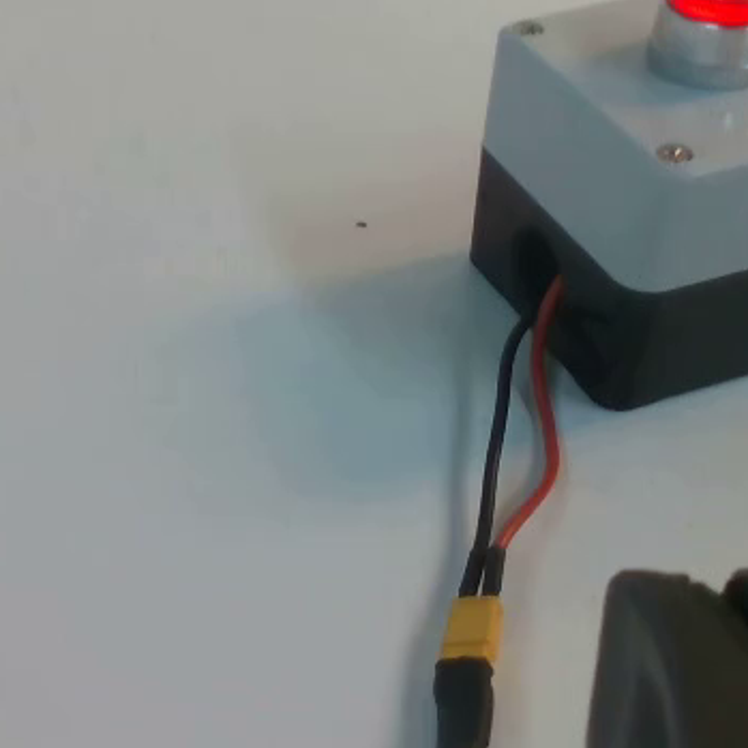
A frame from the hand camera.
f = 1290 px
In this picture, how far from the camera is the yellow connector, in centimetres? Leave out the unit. 25.6
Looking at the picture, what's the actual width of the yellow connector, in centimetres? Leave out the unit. 1.1
